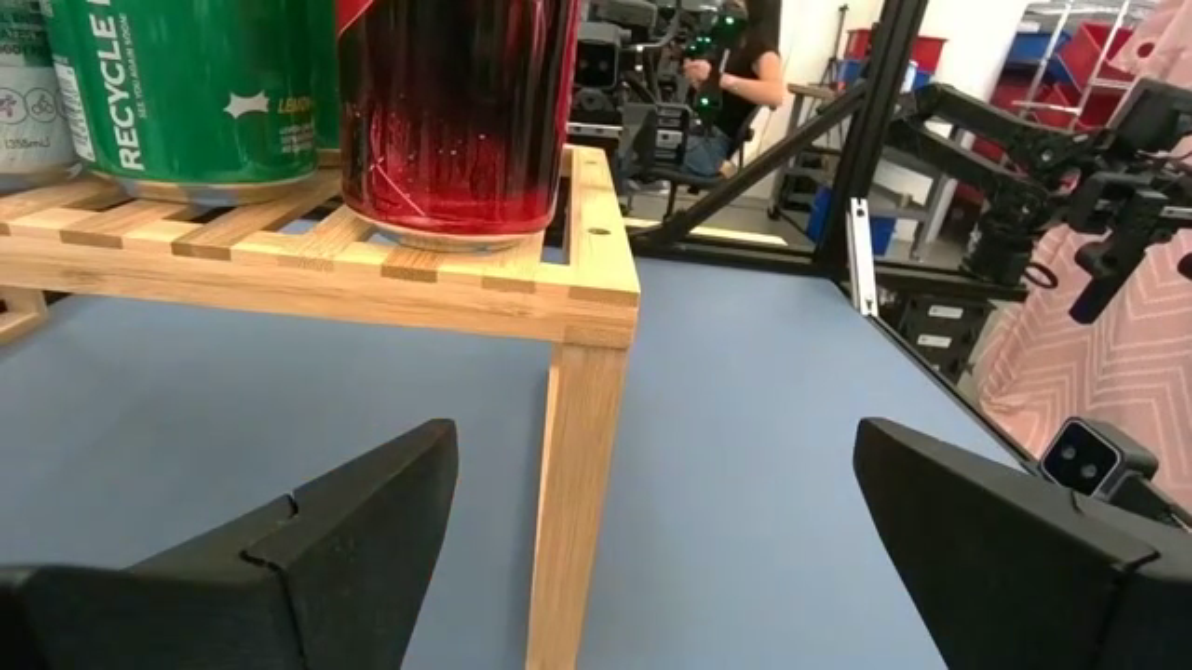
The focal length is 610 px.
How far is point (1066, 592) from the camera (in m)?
0.064
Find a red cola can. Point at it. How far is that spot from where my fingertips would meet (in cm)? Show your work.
Where the fingertips would meet: pixel (657, 447), depth ≈ 11.0 cm
Red cola can: pixel (457, 66), depth ≈ 14.9 cm
Ahead = object depth − fingertip depth = 14.9 − 11.0 = 3.9 cm
Right of the fingertips ≈ -4.6 cm
Down from the fingertips ≈ -8.8 cm
Straight-line distance = √(ahead² + right² + down²) = √(3.9² + (-4.6)² + (-8.8)²) = 10.7 cm
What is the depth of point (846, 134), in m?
0.729
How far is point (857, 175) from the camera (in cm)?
73.2
